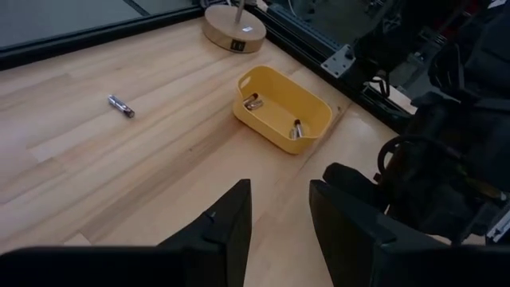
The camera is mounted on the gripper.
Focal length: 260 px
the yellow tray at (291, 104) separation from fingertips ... 0.374 m
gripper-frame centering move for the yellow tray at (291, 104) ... right: 0.051 m; down: 0.033 m
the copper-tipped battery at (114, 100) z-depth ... 0.363 m
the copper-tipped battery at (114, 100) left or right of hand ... left
